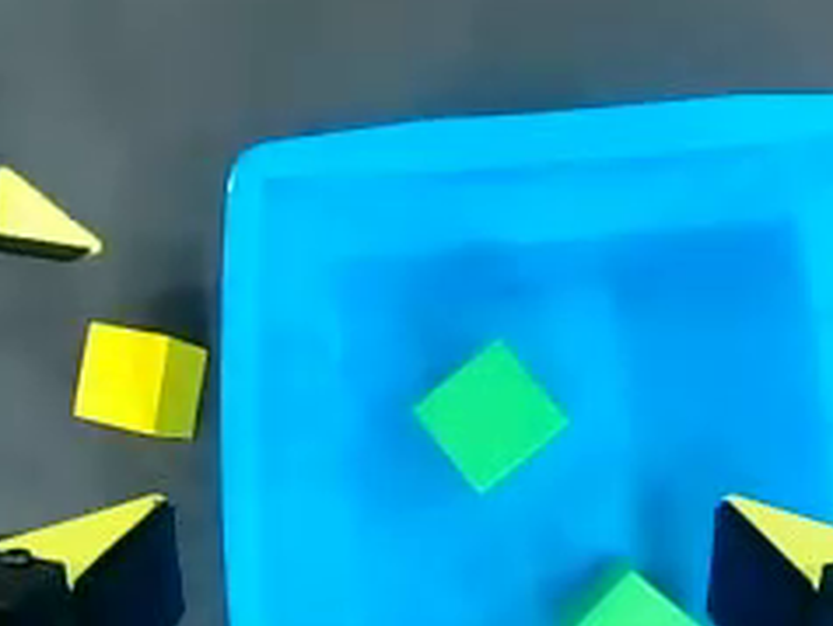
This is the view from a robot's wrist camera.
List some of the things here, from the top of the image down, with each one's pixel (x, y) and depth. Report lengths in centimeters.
- yellow cube: [145, 382]; 20.1 cm
- green cube: [491, 414]; 18.3 cm

